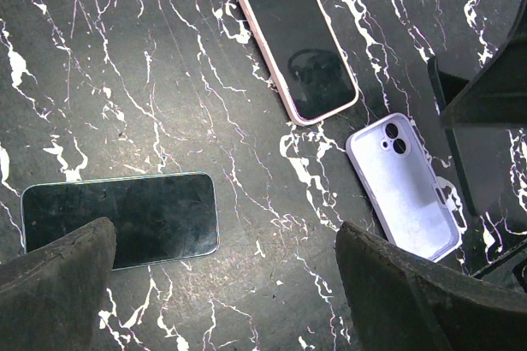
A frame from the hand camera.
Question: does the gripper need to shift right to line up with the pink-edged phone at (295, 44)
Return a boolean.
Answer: true

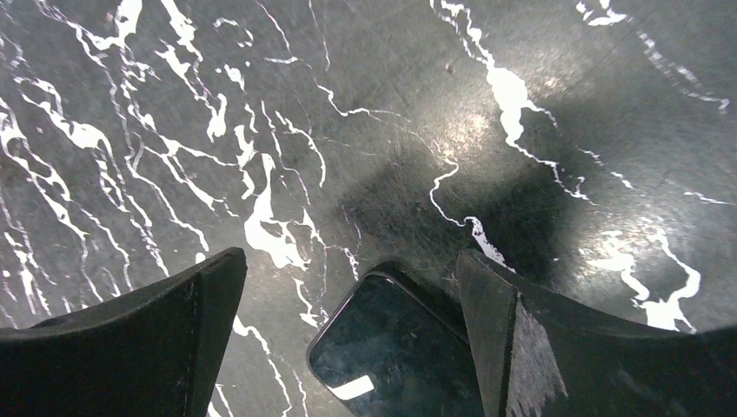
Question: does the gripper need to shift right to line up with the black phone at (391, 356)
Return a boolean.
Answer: true

